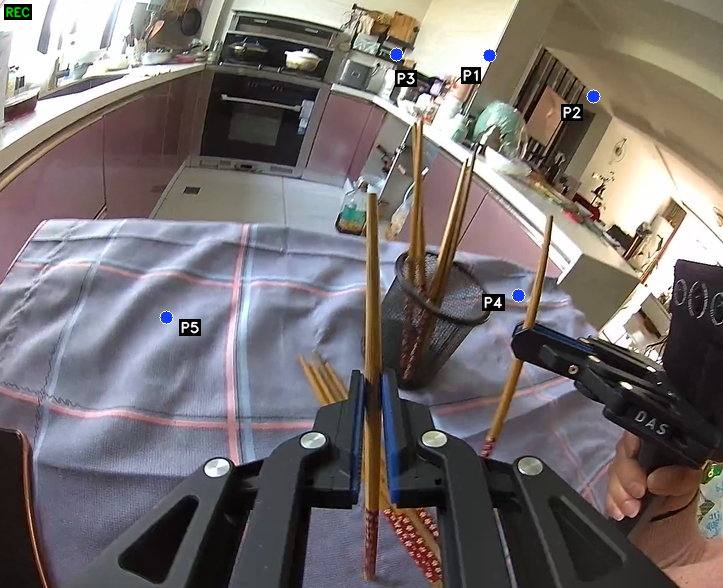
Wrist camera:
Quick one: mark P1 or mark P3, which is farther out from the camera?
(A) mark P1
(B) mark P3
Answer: B
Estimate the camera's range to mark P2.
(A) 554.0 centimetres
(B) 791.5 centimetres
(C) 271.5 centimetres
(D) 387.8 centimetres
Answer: C
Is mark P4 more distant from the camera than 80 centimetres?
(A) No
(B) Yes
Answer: A
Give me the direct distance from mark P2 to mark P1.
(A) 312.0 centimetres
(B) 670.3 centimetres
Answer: A
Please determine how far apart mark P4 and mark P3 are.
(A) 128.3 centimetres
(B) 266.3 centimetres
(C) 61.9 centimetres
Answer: B
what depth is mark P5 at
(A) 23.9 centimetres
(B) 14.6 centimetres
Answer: A
